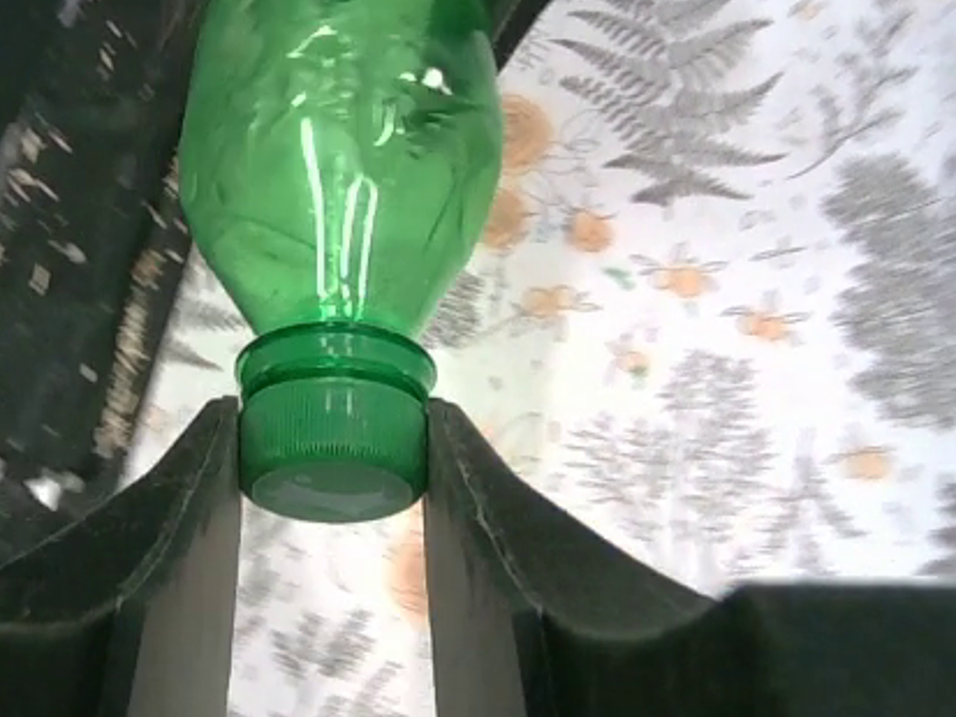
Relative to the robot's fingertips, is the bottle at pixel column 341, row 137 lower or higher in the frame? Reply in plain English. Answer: The bottle at pixel column 341, row 137 is higher in the frame.
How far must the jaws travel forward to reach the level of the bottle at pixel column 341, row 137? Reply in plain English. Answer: About 3.5 cm, forward only.
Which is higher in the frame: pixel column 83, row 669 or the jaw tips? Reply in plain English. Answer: In the frame, the jaw tips appear higher than pixel column 83, row 669.
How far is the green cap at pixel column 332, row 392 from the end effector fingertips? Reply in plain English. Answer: That's about 1.9 cm.
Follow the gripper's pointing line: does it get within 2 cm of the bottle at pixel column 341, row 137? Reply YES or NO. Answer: NO.
